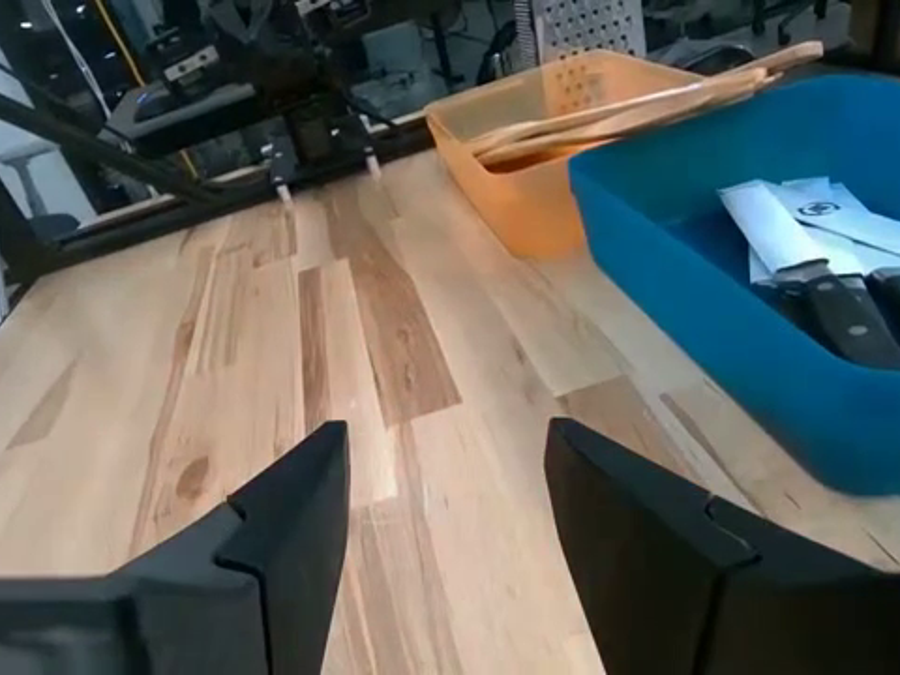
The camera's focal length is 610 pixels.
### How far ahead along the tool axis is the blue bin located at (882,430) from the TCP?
Along where the gripper points, the separation between its tips and the blue bin is 3.1 inches.

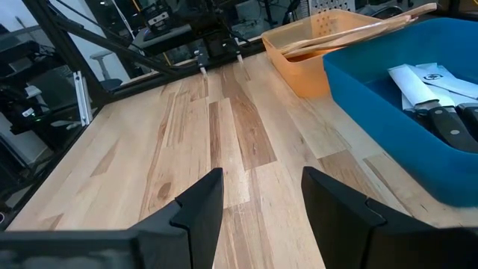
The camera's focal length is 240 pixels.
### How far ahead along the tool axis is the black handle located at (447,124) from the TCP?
Along where the gripper points, the separation between its tips and the black handle located at (447,124) is 5.0 inches.

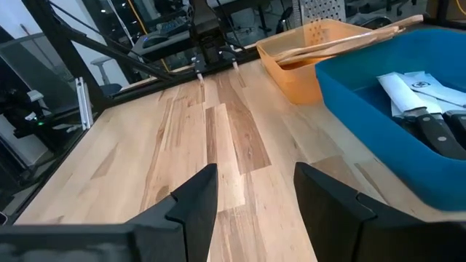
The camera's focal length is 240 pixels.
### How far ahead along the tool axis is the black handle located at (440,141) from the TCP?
Along where the gripper points, the separation between its tips and the black handle located at (440,141) is 4.5 inches.

